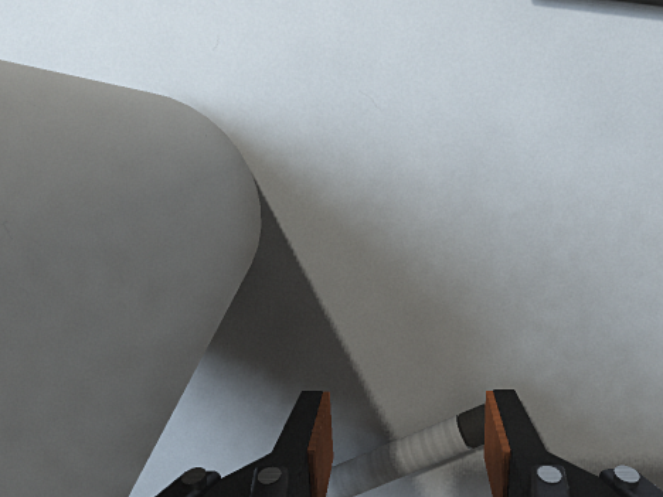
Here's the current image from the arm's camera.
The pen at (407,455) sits 2 cm from the gripper's fingertips.
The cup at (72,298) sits 10 cm from the gripper's fingertips.
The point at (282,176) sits 7 cm from the gripper's fingertips.
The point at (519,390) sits 4 cm from the gripper's fingertips.
